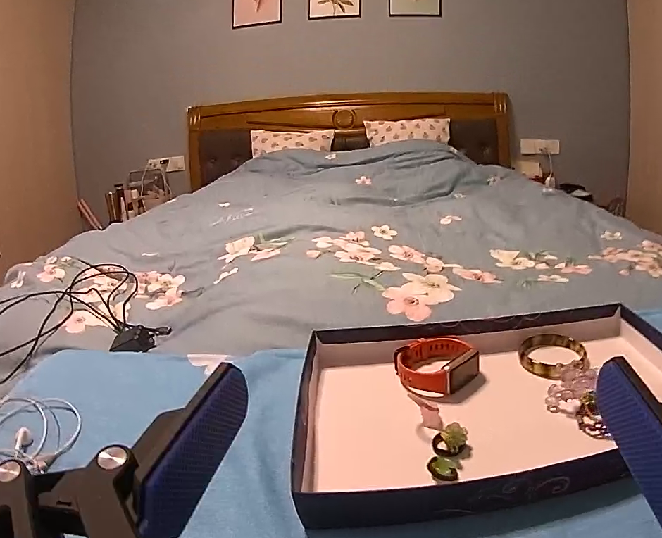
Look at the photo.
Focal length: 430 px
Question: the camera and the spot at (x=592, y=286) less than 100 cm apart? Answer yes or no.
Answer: yes

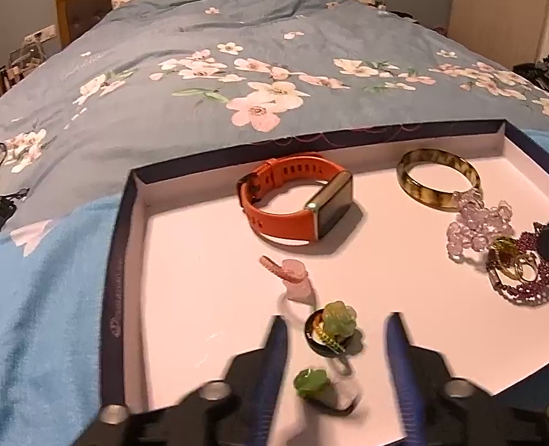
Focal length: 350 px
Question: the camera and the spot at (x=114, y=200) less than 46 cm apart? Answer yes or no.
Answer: yes

